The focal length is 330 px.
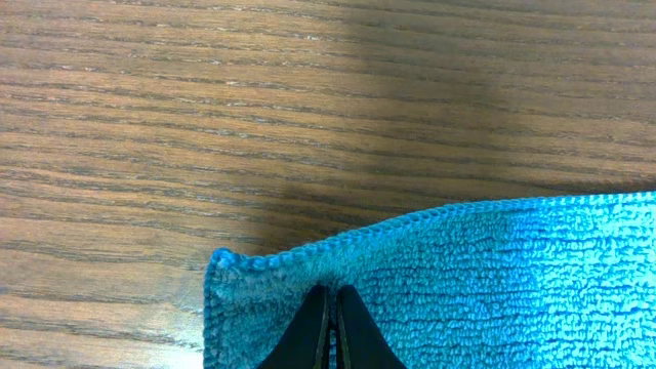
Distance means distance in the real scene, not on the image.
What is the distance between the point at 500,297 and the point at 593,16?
0.100 meters

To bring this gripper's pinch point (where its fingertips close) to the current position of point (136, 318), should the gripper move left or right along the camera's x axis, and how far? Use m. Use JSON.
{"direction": "left", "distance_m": 0.057}

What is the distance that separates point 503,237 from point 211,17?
0.382 ft

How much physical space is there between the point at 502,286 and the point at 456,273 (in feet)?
0.046

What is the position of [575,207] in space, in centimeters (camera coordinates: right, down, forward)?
(7.4, 0.7, 10.0)

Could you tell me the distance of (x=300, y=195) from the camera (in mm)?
103

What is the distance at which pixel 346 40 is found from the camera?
11.0 centimetres

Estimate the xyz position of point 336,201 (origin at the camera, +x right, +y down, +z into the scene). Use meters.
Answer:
(0.002, 0.005, 0.103)

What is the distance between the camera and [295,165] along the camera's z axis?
0.104m

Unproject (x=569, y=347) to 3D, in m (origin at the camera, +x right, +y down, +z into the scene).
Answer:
(0.070, 0.048, 0.096)

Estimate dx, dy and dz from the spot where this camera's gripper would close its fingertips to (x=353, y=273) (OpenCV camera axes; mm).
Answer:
(7, -8, 2)

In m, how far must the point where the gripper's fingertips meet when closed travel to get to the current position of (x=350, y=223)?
0.024

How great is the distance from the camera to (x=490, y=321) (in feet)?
0.317

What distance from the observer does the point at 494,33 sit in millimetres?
111

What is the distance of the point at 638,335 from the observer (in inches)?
3.82

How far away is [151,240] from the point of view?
3.97 inches

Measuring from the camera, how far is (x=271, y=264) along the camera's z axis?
0.312 feet

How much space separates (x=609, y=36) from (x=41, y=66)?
189 mm

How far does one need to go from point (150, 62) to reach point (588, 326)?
15.8 centimetres

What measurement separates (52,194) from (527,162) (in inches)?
5.88

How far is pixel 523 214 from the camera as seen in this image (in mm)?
99
